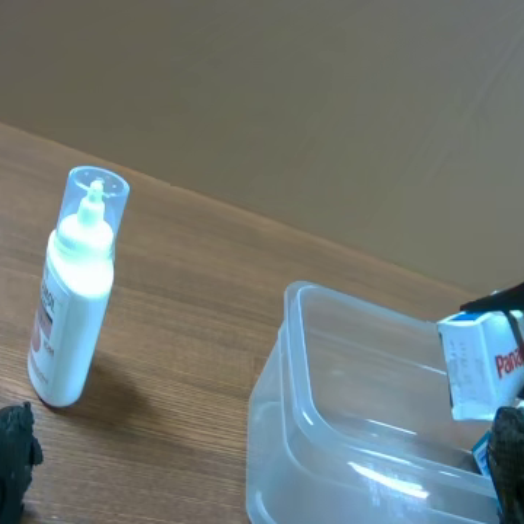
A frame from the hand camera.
Prompt: How far ahead of the fingertips is the container @ (398,459), measured along the gripper's pointing direction? Report lengths in centimeters.
Response: Looks like 8.5 cm.

Prompt: left or right to line up w/ the small white bottle @ (80,246)?
Response: Left, as far as I can tell.

Prompt: Should the arm shift up or down, in the image from its camera, to be aimed at the container @ (398,459)?
Response: Down from the camera's view.

Prompt: how far is the container @ (398,459) off the gripper centerline, left or right? Report lengths in centimeters.
Response: 6.2 cm to the right or so.

Prompt: Going 10 cm along the direction the fingers point: short of the small white bottle @ (80,246) still? Answer yes or no.
Response: Yes.

